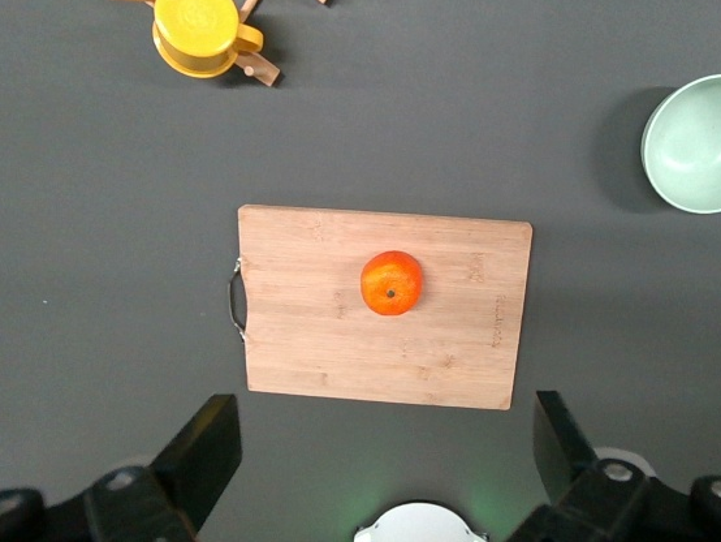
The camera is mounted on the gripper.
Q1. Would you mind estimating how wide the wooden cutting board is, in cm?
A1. ~32.4 cm.

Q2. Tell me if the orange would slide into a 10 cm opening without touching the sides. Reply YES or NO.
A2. YES.

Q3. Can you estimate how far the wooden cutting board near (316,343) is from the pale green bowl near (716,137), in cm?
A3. ~50.0 cm.

